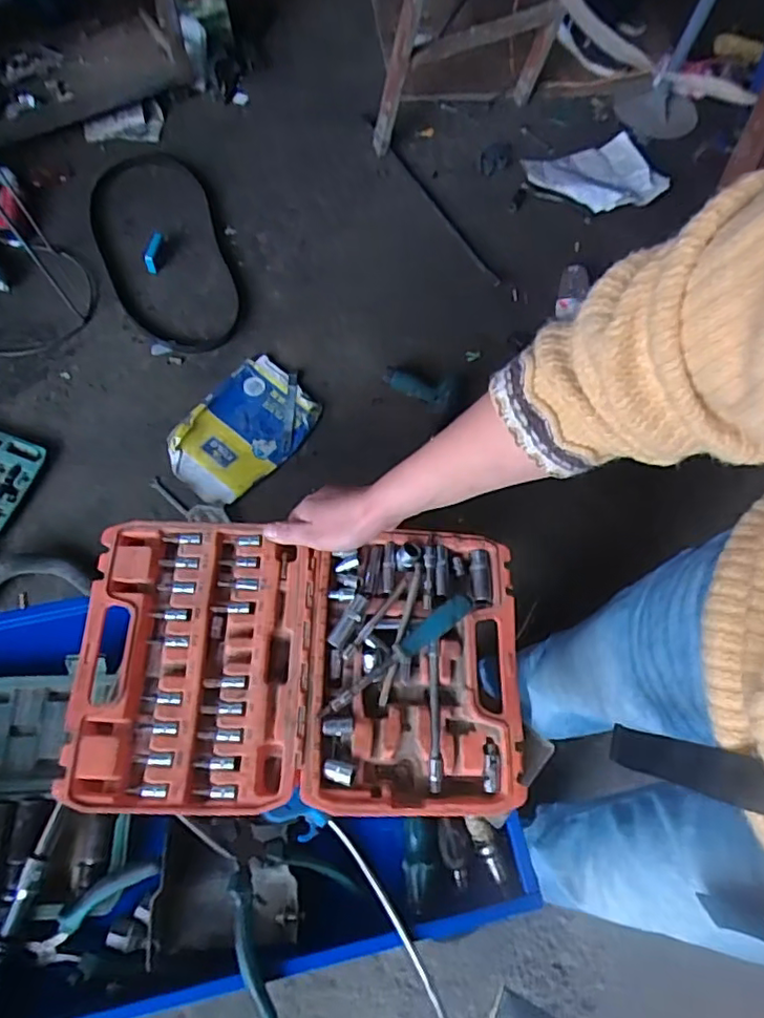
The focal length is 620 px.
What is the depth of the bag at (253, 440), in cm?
141.0
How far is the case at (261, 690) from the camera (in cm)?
55.1
